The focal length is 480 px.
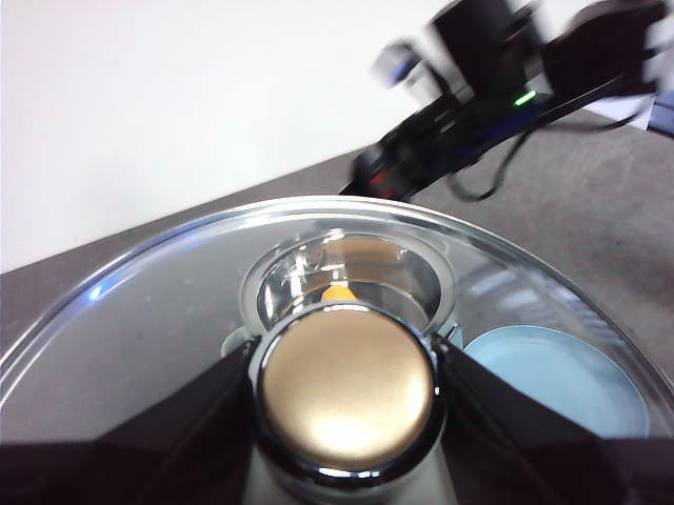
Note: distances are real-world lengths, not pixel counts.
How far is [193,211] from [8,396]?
0.772 metres

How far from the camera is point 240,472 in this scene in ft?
0.349

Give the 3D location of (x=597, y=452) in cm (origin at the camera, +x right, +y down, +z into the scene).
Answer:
(3.0, 2.3, 5.6)

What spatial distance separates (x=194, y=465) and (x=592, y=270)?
0.720m

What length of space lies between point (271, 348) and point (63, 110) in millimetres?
778

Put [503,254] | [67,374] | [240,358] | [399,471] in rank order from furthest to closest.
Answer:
1. [503,254]
2. [67,374]
3. [240,358]
4. [399,471]

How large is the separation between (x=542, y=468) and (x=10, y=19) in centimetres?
81.3

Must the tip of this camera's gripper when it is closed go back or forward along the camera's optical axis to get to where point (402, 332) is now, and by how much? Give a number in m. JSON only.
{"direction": "back", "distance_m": 0.026}

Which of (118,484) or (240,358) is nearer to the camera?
(118,484)

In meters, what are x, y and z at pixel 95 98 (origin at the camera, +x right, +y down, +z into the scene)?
(-0.383, -0.238, 0.738)

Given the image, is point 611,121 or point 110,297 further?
point 611,121

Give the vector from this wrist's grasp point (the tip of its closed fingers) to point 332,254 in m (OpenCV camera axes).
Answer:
(-0.005, -0.026, 0.073)

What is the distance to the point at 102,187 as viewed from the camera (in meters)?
0.815

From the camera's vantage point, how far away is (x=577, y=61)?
330mm

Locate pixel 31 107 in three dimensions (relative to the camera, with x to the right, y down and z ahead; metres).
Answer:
(-0.458, -0.212, 0.700)

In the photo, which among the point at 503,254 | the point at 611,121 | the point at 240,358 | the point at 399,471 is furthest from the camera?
the point at 611,121

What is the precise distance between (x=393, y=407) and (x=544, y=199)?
2.710ft

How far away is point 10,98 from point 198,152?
0.940 ft

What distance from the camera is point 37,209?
779mm

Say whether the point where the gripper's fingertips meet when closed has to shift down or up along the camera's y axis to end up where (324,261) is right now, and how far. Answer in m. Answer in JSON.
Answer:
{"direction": "up", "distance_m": 0.023}

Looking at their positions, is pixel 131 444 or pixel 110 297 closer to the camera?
pixel 131 444

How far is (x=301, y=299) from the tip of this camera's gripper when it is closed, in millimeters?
77

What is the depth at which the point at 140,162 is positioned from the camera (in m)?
0.828

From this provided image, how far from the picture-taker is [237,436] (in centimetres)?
10.3

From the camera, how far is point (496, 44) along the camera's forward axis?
0.334 m

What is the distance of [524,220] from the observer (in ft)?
2.611

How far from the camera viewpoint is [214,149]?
0.885 m
